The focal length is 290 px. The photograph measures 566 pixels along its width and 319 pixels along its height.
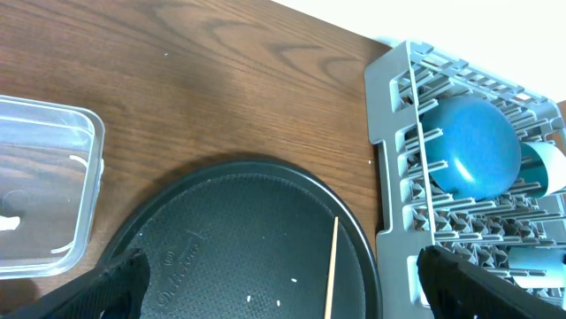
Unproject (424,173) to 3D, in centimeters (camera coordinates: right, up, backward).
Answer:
(19.4, -1.9, -39.9)

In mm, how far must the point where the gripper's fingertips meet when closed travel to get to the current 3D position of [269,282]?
292

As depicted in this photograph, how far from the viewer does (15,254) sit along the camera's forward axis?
0.27 m

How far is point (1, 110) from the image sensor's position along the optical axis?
22.7 centimetres

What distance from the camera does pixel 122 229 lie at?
0.987ft

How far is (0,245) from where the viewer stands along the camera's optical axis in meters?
0.27

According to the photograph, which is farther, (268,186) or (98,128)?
(268,186)

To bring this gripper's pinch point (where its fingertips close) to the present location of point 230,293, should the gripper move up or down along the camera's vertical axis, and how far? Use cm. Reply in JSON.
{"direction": "down", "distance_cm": 12.4}

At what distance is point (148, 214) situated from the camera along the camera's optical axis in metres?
0.32

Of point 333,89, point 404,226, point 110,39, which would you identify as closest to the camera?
point 110,39

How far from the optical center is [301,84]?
1.572 feet

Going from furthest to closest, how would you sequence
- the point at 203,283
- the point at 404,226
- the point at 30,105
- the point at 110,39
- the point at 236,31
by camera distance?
the point at 236,31 > the point at 404,226 > the point at 110,39 > the point at 203,283 > the point at 30,105

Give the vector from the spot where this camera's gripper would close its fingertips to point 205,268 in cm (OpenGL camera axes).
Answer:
(-9.2, -9.4, -24.0)

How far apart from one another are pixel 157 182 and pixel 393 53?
42.9 cm

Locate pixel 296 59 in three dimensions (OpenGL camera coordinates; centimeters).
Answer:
(2.0, 17.1, -49.1)

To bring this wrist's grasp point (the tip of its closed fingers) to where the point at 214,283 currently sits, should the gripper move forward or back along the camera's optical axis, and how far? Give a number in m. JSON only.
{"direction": "forward", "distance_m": 0.239}

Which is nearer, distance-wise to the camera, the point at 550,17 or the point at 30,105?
the point at 30,105

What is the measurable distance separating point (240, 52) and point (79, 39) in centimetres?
20.7

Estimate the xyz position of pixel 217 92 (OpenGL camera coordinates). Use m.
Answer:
(-0.096, 0.096, -0.408)

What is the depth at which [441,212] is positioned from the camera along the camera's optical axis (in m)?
0.52

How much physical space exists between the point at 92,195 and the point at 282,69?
1.083ft

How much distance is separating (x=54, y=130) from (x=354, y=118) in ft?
1.38

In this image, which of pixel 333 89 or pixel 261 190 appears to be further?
pixel 333 89

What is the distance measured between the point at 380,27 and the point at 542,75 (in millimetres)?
478

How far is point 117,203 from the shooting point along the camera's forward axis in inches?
12.45

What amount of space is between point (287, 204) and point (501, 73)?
2.172 ft

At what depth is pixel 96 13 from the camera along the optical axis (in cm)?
36.6
